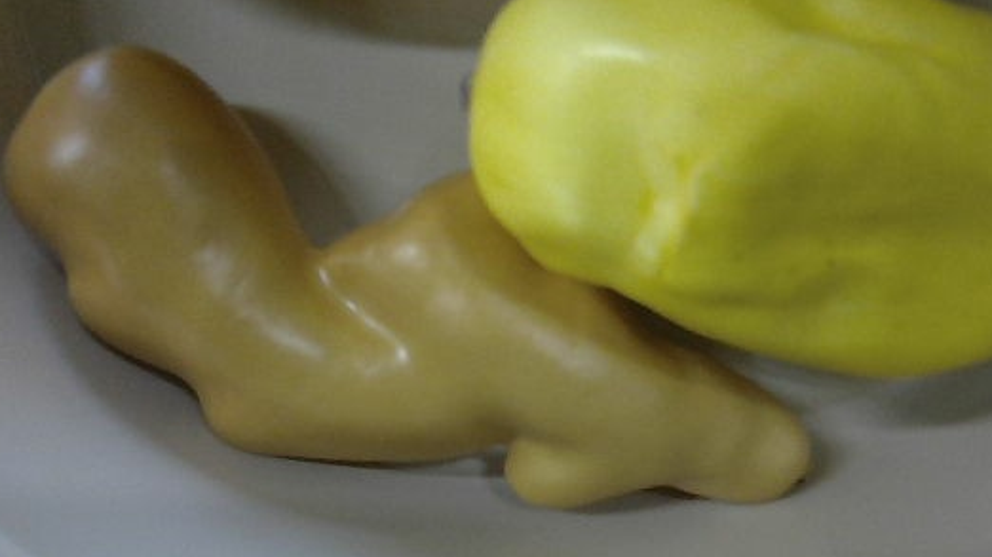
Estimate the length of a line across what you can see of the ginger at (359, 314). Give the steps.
Physical span: about 12.9 cm
Edge pixels: (7, 174), (793, 487)
Apparent span = sqrt((793 - 7)^2 + (487 - 174)^2) = 846 px
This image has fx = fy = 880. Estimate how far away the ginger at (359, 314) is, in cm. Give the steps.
Distance from the camera = focal length * physical span / apparent span = 880 * 12.9 / 846 = 13.4 cm
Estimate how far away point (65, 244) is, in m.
0.132
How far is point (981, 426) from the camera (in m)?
0.140
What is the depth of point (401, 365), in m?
0.132
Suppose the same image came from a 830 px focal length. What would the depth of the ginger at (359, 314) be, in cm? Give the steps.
Distance from the camera = focal length * physical span / apparent span = 830 * 12.9 / 846 = 12.7 cm
